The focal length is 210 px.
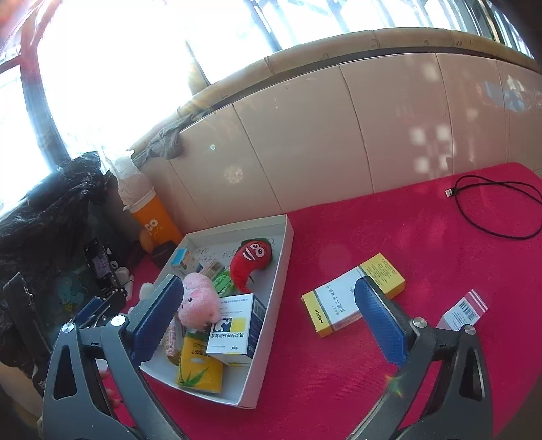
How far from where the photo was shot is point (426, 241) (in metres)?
0.235

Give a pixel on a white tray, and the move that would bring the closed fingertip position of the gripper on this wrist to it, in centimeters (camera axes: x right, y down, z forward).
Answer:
(281,267), offset (1.7, 2.8, 15.7)

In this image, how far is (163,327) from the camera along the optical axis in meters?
0.081

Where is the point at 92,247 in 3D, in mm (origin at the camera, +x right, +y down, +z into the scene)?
(-471, 71, 407)

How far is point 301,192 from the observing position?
0.412 metres

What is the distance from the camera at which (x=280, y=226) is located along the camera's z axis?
37.7 centimetres

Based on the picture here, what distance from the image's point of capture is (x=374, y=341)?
0.573 feet

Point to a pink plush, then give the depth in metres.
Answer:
[197, 303], 0.214 metres

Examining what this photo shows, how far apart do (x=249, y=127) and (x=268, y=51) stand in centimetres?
24.8

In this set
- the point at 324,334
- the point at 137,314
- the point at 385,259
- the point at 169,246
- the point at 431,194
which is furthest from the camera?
the point at 169,246

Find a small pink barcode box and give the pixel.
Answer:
(463,309)

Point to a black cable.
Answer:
(491, 209)

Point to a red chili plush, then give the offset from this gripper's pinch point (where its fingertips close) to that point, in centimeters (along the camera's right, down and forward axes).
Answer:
(252, 259), offset (-2.4, 1.7, 16.2)

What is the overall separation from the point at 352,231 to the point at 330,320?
0.547 feet

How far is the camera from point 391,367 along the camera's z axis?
143 mm

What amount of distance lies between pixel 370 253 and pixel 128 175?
48.5cm

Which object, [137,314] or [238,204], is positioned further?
[238,204]

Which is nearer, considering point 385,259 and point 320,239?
point 385,259

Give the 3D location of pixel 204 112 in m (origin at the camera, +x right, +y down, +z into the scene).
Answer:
(-0.129, -0.220, 0.370)

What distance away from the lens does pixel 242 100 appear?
0.324m

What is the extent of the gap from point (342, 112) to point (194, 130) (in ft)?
0.926

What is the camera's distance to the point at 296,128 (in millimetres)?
338
